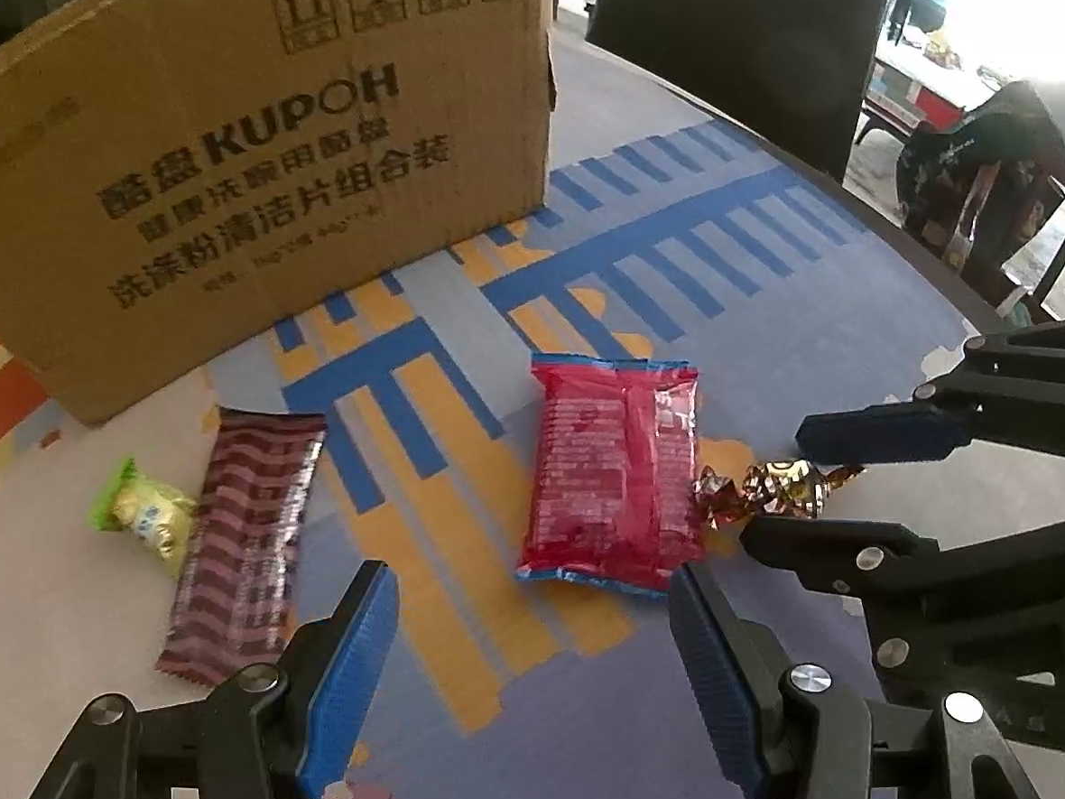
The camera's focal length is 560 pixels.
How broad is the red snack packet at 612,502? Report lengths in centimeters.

4.6

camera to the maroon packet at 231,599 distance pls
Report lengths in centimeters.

14.5

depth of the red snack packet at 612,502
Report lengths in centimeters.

15.1

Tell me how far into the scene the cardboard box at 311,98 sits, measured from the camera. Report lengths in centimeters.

14.0

